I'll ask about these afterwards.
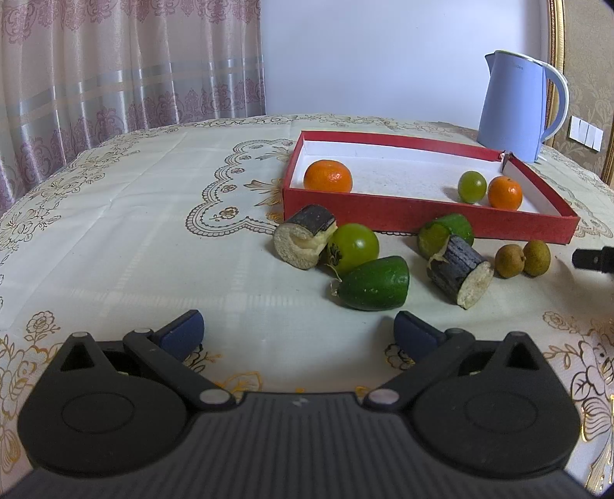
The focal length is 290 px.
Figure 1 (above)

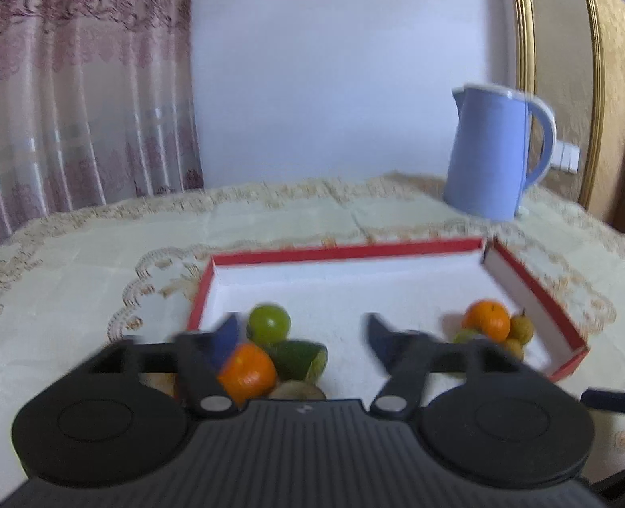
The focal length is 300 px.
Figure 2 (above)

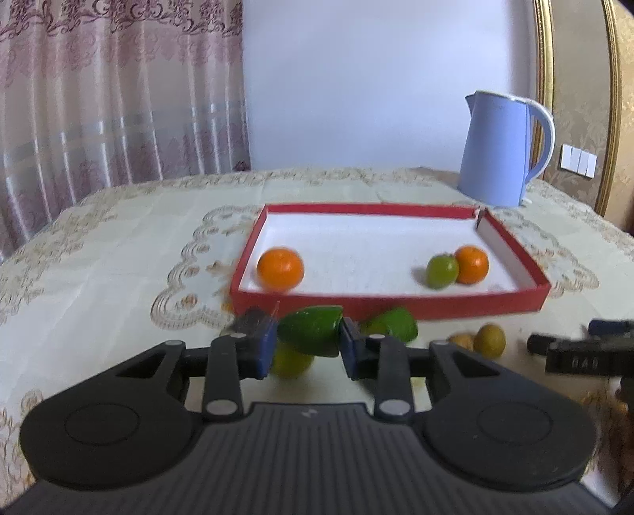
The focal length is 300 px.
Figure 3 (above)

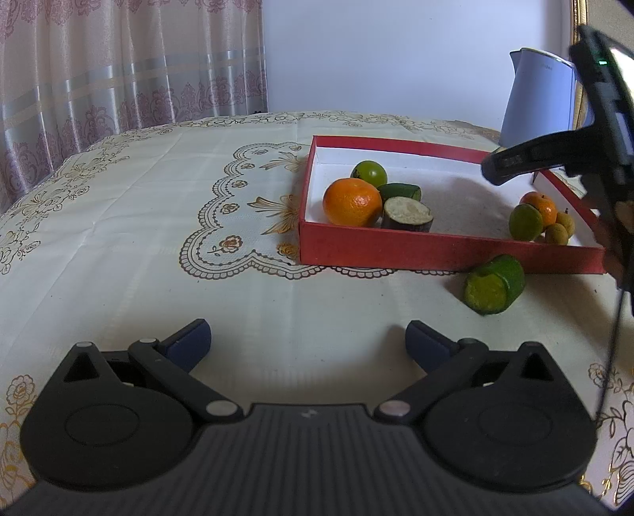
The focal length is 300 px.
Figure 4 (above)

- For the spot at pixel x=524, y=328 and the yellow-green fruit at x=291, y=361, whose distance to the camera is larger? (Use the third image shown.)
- the spot at pixel x=524, y=328
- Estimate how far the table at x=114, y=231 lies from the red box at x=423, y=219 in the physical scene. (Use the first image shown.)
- ~267 millimeters
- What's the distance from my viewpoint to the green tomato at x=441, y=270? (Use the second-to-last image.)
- ~261 millimeters
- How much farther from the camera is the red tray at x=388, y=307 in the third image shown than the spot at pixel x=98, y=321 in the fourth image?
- 74 millimeters
